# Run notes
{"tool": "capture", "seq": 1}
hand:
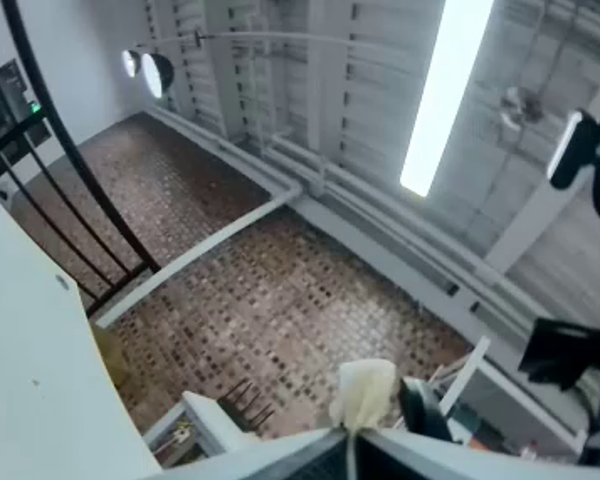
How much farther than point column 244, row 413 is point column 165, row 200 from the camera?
The depth of point column 165, row 200 minus the depth of point column 244, row 413 comes out to 141 cm.
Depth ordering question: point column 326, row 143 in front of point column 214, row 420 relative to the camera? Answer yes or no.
no
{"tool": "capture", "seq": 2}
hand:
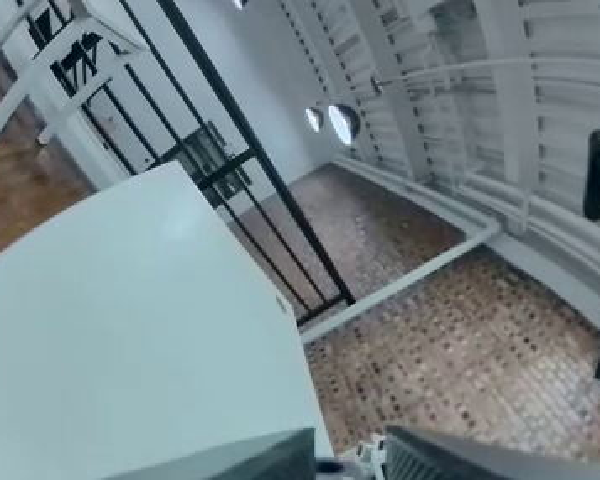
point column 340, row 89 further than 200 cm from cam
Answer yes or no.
yes
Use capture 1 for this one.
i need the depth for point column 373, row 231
The distance from the camera to point column 373, row 231 is 238 cm.
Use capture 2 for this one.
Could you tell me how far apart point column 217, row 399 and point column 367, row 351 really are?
From point column 217, row 399 to point column 367, row 351 it is 167 cm.
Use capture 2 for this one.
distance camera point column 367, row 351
The range from the camera to point column 367, row 351 is 170 cm.
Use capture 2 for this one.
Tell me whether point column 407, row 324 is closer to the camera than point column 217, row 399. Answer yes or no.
no
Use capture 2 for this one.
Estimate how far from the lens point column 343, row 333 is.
Point column 343, row 333 is at a depth of 195 cm.
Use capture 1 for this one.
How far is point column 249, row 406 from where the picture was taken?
The depth at point column 249, row 406 is 136 cm.
